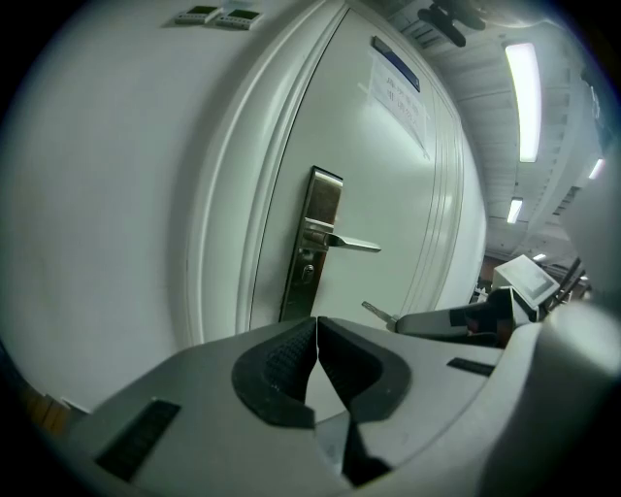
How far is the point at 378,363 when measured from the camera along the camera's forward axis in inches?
2.03

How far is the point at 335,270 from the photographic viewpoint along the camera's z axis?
321mm

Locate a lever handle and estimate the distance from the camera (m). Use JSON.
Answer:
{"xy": [350, 245], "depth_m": 0.241}

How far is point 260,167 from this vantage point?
209mm

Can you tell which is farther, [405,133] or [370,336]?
[405,133]

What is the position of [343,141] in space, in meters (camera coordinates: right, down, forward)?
(0.065, -0.224, 0.268)

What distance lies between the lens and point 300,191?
25.4 centimetres

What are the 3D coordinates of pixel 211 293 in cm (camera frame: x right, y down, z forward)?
(-16.3, 7.5, 20.2)

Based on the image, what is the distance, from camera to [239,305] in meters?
0.240

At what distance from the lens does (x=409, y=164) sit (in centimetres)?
37.4

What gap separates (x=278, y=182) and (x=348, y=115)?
0.232 metres

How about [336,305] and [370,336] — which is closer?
[370,336]

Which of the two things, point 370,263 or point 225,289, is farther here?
point 370,263

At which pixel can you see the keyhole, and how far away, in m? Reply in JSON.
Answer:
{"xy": [305, 274], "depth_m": 0.279}

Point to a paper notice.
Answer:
(398,91)

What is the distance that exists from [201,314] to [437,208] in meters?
0.828

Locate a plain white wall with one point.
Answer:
(98, 193)

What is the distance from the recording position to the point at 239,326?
24.7 cm

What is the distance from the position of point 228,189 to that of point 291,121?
169 millimetres

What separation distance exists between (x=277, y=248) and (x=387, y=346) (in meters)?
0.227

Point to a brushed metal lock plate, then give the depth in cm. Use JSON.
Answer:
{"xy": [313, 243], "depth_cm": 27.4}

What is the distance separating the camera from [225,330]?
0.227 metres
